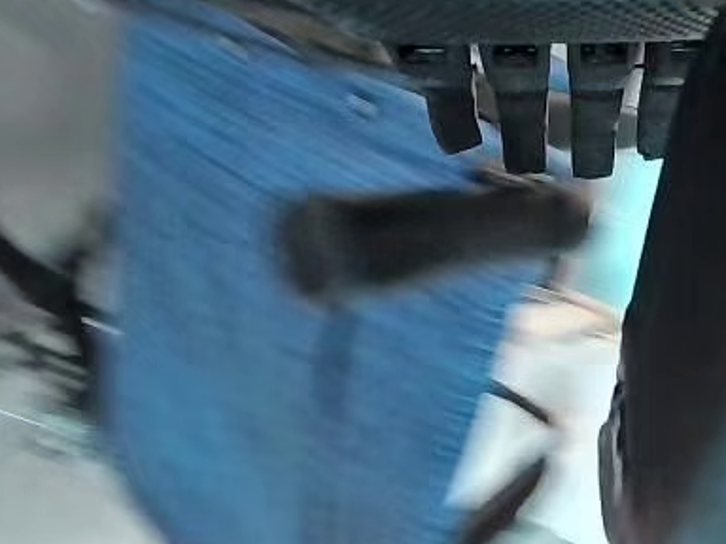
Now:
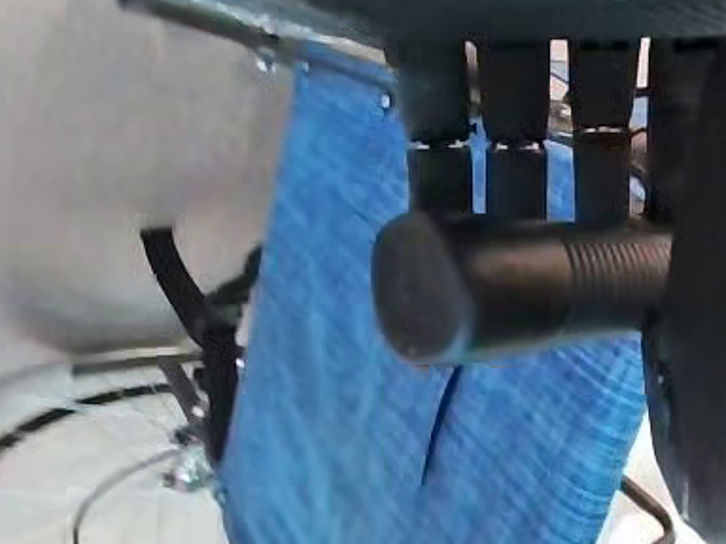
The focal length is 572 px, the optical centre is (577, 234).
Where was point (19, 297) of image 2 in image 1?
out of view
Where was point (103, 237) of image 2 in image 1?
out of view
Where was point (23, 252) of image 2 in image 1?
out of view
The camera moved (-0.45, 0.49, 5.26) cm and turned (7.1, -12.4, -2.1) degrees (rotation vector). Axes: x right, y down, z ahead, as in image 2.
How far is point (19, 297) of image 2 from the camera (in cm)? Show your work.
Match in image 1: out of view, so can't triangulate
Estimated depth ≈ 64.6 cm
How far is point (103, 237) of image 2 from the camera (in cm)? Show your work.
Match in image 1: out of view, so can't triangulate
Estimated depth ≈ 68.7 cm
